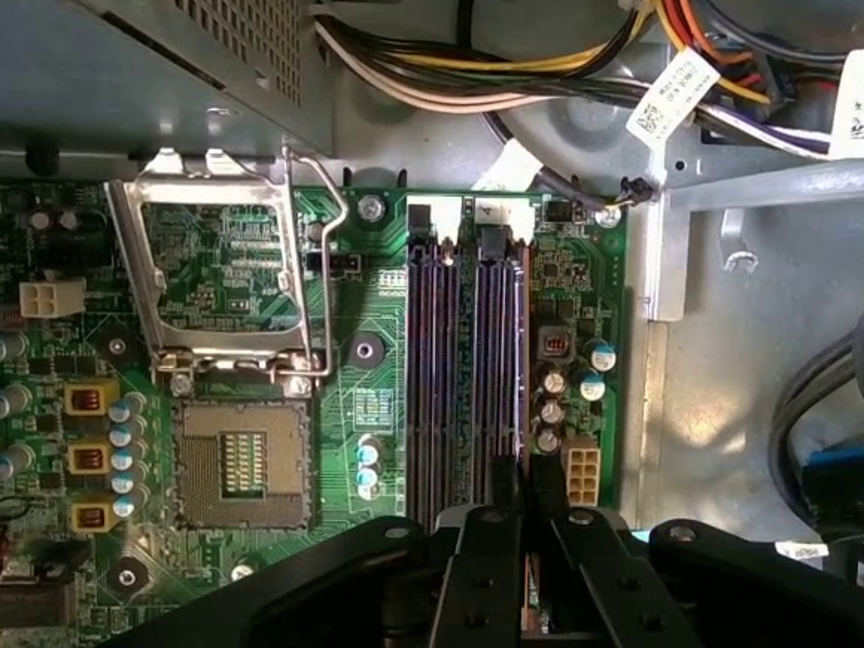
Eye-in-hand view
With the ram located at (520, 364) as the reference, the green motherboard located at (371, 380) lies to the left in the picture.
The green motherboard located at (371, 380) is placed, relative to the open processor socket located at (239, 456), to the right in this shot.
